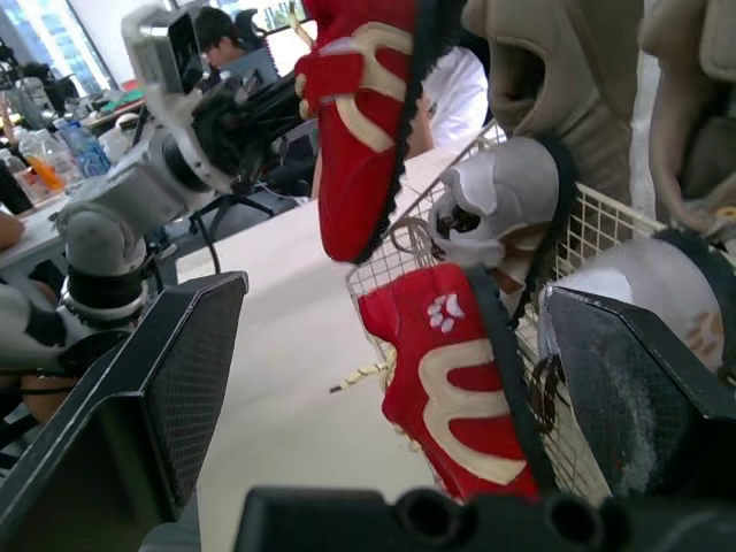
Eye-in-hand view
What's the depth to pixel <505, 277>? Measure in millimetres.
approximately 291 mm
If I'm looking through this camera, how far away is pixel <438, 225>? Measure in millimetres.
approximately 274 mm
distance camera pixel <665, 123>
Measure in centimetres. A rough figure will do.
approximately 17 cm
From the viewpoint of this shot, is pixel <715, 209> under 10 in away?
yes
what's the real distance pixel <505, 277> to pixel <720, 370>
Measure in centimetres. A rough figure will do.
approximately 14 cm
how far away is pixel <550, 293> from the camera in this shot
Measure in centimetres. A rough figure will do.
approximately 10 cm
